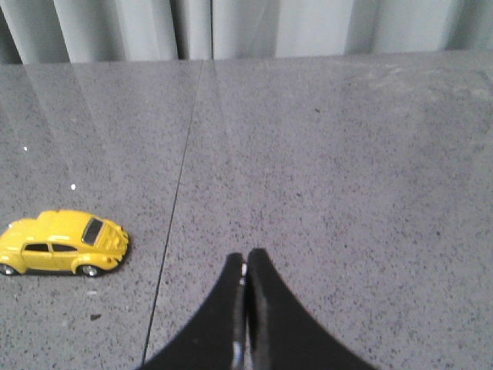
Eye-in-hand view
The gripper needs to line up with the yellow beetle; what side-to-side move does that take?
13.4 centimeters to the left
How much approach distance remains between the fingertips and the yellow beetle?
15.8 centimeters
